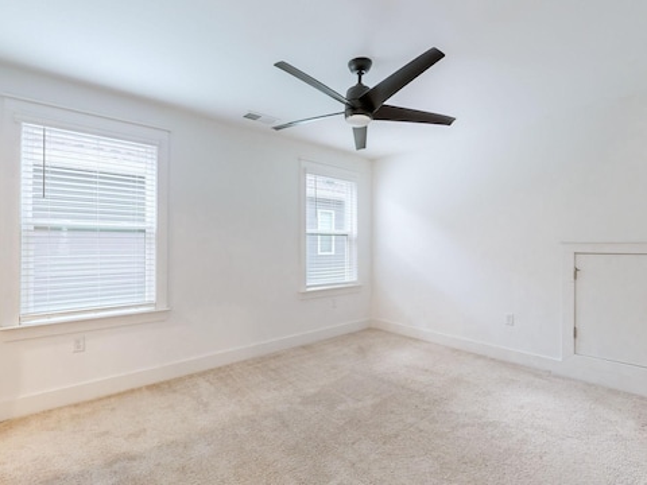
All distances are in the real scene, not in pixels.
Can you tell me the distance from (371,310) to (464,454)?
10.3 ft

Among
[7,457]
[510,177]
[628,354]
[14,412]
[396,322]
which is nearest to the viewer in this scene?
[7,457]

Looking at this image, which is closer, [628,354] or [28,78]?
[28,78]

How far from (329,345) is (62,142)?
3.36m

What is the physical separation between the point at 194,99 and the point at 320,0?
167 centimetres

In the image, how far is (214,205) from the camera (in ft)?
12.1

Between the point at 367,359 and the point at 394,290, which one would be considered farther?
the point at 394,290

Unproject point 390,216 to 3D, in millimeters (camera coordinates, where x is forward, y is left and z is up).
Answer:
(5160, -934, 370)

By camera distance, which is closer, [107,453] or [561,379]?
[107,453]

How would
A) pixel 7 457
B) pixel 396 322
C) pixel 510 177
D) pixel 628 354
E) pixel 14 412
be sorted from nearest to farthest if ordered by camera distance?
pixel 7 457 → pixel 14 412 → pixel 628 354 → pixel 510 177 → pixel 396 322

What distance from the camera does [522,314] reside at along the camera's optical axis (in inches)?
152

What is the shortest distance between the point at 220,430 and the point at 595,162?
12.6ft

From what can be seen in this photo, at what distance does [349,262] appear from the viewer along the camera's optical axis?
517 cm

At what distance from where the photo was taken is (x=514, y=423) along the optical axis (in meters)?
2.61

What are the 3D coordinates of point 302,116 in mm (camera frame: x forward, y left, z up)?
(3608, 211, 1248)

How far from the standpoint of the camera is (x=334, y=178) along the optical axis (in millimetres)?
4884

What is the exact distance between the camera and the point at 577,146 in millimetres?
3459

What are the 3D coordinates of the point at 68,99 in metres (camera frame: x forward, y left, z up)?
(2.80, 1.99, 1.12)

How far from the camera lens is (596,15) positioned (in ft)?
6.68

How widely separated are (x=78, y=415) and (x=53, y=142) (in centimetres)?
206

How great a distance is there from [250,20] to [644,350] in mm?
3925

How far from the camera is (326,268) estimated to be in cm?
485

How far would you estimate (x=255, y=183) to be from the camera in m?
4.02
